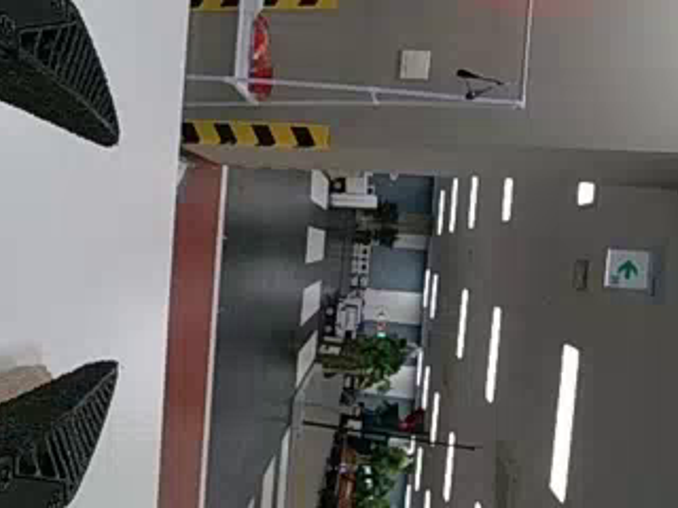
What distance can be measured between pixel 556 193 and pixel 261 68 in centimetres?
366.0

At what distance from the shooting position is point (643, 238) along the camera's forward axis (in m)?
3.07

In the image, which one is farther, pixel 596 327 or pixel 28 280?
pixel 596 327

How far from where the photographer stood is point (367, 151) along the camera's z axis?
87.17 inches

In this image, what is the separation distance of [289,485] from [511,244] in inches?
181.82

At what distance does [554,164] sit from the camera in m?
2.29

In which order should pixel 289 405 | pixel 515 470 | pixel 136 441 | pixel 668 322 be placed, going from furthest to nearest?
pixel 289 405 > pixel 515 470 > pixel 668 322 > pixel 136 441

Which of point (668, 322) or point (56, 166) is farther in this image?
point (668, 322)

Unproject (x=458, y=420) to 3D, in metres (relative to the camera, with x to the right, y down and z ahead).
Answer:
(2.109, 2.963, 8.380)

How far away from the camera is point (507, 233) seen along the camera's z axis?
6.39 meters

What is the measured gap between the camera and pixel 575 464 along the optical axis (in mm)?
3722

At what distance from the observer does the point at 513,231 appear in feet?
19.97

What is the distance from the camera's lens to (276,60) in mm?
2112

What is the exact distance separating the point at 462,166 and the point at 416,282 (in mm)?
12187

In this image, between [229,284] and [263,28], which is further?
[229,284]

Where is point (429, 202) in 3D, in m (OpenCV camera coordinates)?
(2.729, -1.599, 14.419)

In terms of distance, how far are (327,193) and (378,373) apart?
144.55 inches

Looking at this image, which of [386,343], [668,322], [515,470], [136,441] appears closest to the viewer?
[136,441]

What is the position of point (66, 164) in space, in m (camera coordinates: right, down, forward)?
(-0.243, -0.081, 0.387)

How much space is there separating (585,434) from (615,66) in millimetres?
2786

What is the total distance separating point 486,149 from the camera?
2.06 metres

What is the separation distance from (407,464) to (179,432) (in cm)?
1042.3

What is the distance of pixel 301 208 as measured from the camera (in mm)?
6276
